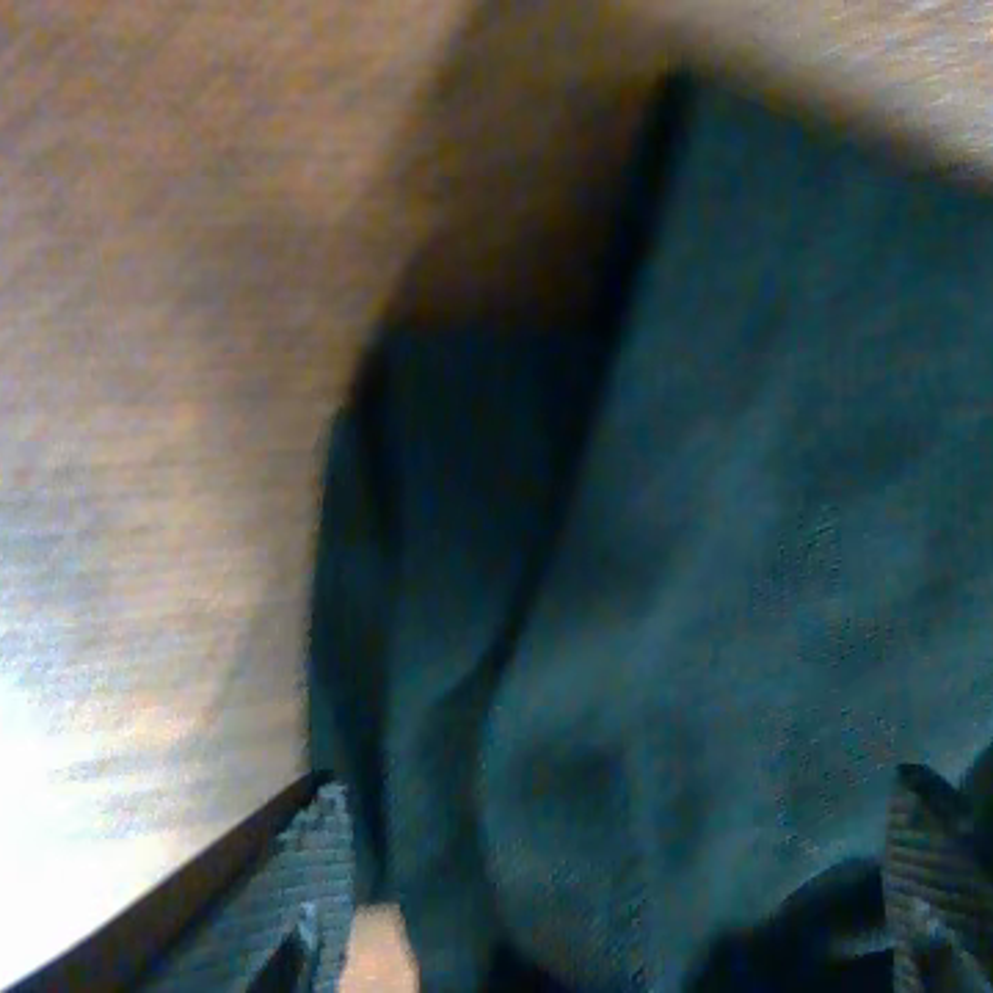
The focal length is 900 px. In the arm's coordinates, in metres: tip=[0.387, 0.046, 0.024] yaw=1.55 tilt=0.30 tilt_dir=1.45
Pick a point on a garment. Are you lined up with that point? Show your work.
Garment: at (941, 500)
Going straight down, the gripper lands at: (552, 655)
Offset right in the picture ≈ 0.061 m
Offset up in the picture ≈ 0.012 m
Picture right, in the arm's axes = (cos(yaw), sin(yaw)) = (cos(1.55), sin(1.55)) = (0.021, 1.000)
Picture up, in the arm's axes = (-sin(yaw), cos(yaw)) = (-1.000, 0.021)
Move = offset right · picture right + offset up · picture up = 0.061 · (0.021, 1.000) + 0.012 · (-1.000, 0.021) = (-0.011, 0.061) m
Target = tip + move = (0.387, 0.046) + (-0.011, 0.061) = (0.376, 0.107) m
Distance to move = √((-0.011)² + 0.061²) = 0.062 m
Lined up (within 0.02 m)? 0.062 ≥ 0.02, so no
